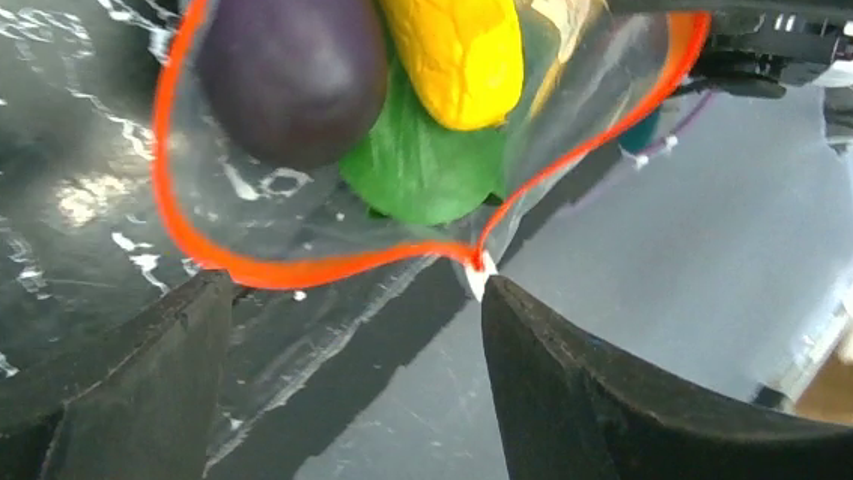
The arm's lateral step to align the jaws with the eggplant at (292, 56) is 2.2 centimeters left.
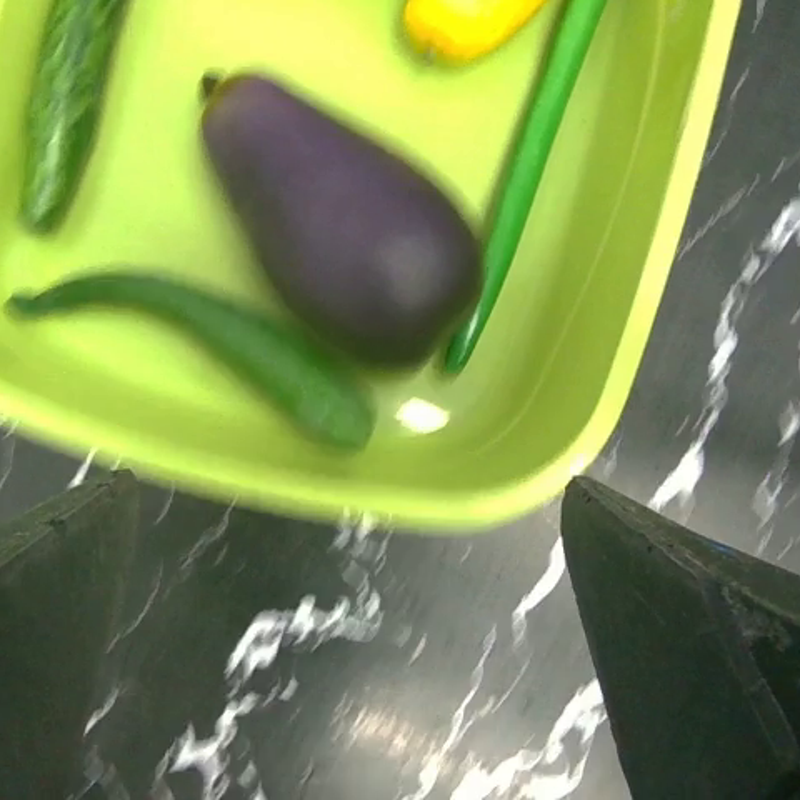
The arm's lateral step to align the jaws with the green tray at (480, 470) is 4.6 centimeters right.
